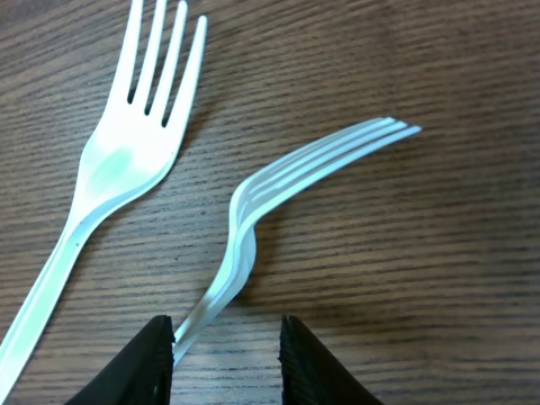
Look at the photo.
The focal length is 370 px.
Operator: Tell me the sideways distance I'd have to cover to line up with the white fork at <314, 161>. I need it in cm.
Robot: Right 2.4 cm.
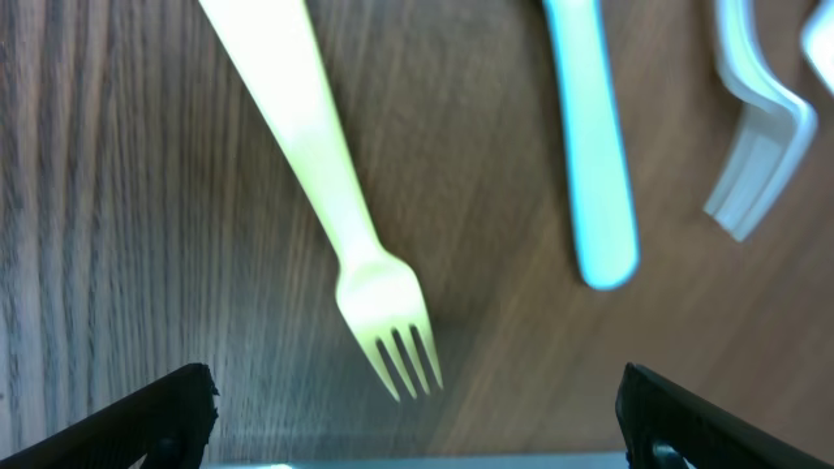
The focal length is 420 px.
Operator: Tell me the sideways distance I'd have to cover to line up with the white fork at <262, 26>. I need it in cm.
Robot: Left 3.3 cm.
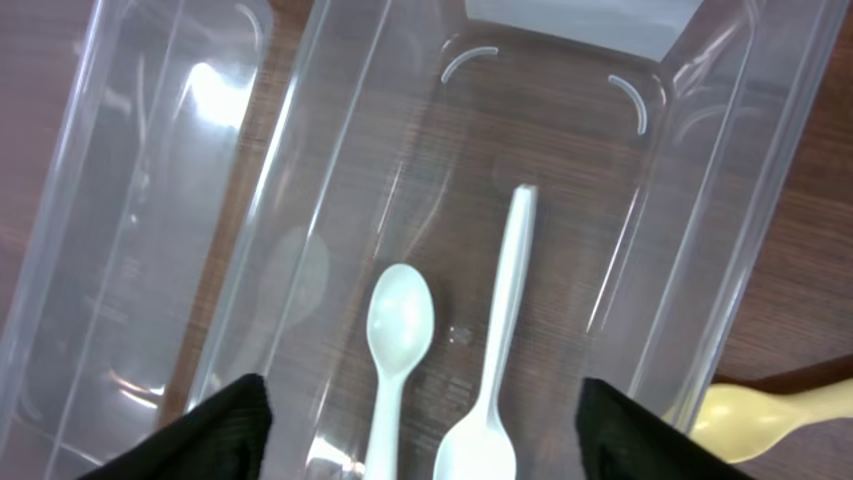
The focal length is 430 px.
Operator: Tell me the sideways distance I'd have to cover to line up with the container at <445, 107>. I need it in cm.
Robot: Right 1.1 cm.
